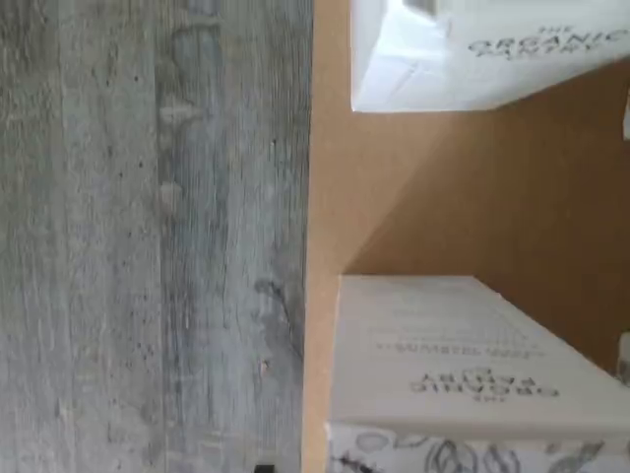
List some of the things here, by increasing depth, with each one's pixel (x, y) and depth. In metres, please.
1. white cardboard box: [445, 374]; 0.131 m
2. white cardboard box: [409, 55]; 0.135 m
3. brown cardboard sheet: [530, 198]; 0.279 m

